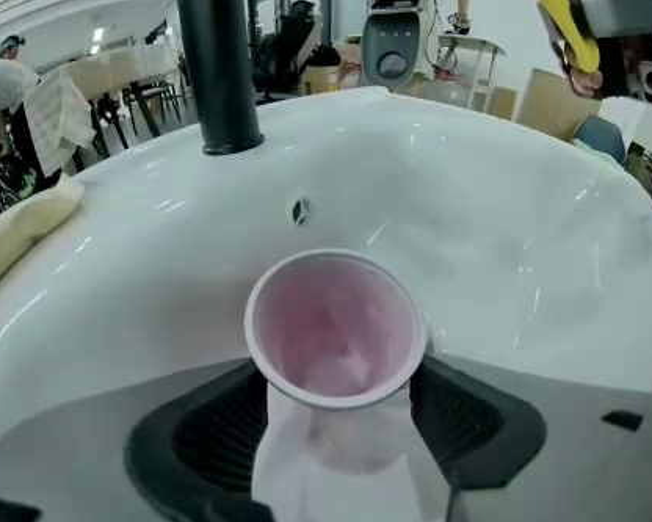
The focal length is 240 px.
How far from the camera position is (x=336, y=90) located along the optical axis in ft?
5.63

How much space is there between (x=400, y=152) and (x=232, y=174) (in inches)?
5.65

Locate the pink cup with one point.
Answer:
(334, 326)

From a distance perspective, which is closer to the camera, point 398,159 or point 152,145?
point 152,145

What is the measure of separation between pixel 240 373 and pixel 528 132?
0.38m

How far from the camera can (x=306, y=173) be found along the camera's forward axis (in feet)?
0.49

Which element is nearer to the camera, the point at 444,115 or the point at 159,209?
the point at 159,209

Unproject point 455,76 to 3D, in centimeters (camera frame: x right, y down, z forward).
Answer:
(84.2, -122.4, 116.7)

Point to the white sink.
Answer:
(519, 240)

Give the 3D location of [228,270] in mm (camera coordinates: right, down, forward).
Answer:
(-51, 5, 120)

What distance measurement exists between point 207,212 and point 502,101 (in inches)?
86.78

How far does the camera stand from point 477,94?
4.173 feet

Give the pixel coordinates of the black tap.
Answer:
[213,21]

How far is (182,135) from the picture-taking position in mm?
159

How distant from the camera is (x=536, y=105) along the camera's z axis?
1147 millimetres

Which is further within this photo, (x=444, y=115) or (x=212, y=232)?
(x=444, y=115)

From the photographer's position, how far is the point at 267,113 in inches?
7.70

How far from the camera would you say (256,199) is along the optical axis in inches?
5.11

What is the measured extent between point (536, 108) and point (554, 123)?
6.64 inches

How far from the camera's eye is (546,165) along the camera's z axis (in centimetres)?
16.8
